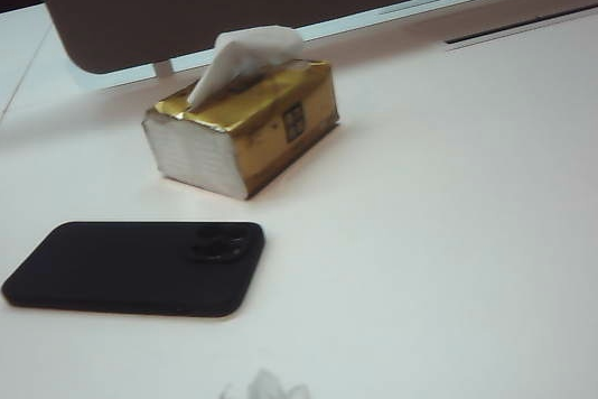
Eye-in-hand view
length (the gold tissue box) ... 16.2 cm
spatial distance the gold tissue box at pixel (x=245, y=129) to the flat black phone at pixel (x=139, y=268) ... 12.2 cm
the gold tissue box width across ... 7.7 cm
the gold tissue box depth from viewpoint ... 36.3 cm
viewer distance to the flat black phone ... 32.1 cm
